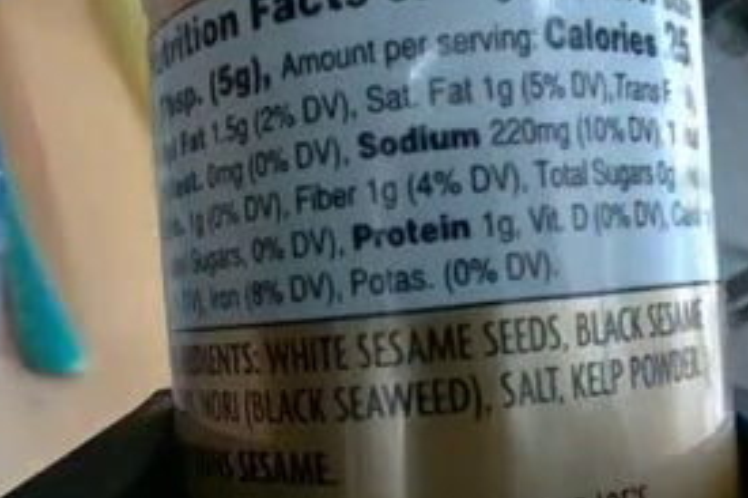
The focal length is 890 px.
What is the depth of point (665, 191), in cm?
7.7
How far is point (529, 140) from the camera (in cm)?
7.1
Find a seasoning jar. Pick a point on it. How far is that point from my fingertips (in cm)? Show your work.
Where the fingertips would meet: at (469, 435), depth ≈ 10.9 cm
Seasoning jar: at (439, 268), depth ≈ 7.1 cm
Ahead = object depth − fingertip depth = 7.1 − 10.9 = -3.8 cm
Right of the fingertips ≈ -0.6 cm
Down from the fingertips ≈ -2.0 cm
Total distance = √(ahead² + right² + down²) = √((-3.8)² + (-0.6)² + (-2.0)²) = 4.3 cm
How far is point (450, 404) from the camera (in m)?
0.07
